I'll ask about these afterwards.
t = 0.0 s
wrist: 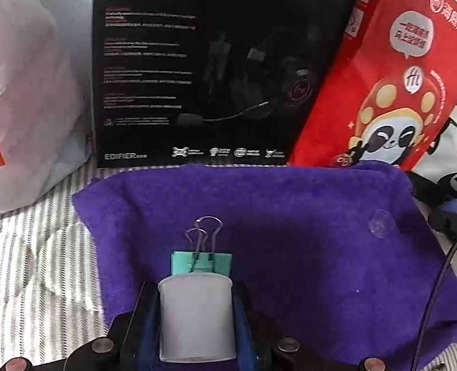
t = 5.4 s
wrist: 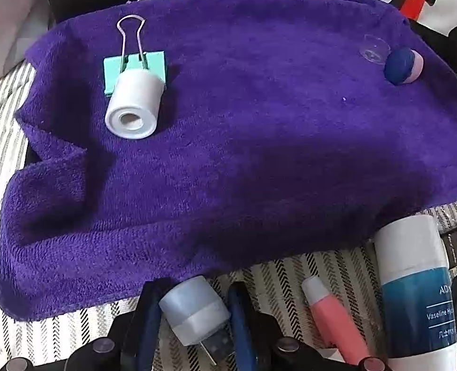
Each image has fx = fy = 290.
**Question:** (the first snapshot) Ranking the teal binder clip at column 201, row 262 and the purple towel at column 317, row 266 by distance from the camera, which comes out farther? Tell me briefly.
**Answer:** Farther: the purple towel

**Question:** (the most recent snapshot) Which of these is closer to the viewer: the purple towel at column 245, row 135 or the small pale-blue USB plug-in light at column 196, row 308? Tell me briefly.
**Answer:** Looks like the small pale-blue USB plug-in light.

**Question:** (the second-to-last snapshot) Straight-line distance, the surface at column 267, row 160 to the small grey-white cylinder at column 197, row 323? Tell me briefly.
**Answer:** Around 24.8cm, point to point.

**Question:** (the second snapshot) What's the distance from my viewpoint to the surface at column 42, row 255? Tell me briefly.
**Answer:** Estimated at 8.7cm.

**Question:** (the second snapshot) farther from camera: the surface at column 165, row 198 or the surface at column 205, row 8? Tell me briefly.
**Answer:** The surface at column 205, row 8 is further away.

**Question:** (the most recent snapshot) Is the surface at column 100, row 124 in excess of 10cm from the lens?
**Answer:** yep

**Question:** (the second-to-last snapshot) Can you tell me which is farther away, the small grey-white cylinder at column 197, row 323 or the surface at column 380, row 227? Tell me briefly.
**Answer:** The surface at column 380, row 227 is further away.

